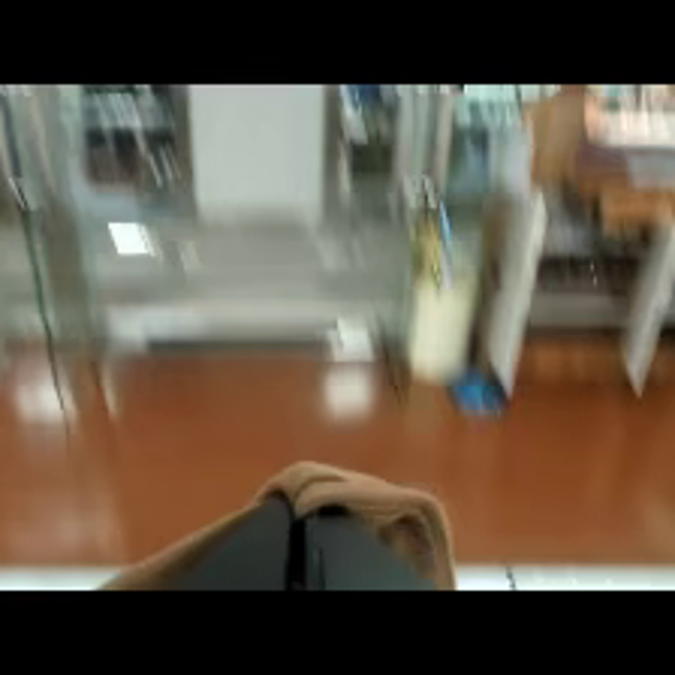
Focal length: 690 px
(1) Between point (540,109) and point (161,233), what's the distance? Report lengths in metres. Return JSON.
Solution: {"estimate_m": 1.43}
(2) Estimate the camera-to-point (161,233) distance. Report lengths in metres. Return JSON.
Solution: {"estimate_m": 2.72}
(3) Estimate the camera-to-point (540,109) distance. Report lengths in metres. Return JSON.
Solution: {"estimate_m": 2.16}
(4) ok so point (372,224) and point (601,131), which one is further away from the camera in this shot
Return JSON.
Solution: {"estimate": "point (372,224)"}
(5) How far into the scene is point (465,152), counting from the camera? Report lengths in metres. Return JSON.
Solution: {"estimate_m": 2.37}
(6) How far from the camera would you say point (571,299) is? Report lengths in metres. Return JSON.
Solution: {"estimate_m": 2.52}
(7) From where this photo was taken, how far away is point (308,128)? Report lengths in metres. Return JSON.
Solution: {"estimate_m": 2.52}
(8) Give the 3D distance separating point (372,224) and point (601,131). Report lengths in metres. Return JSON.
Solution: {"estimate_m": 0.84}
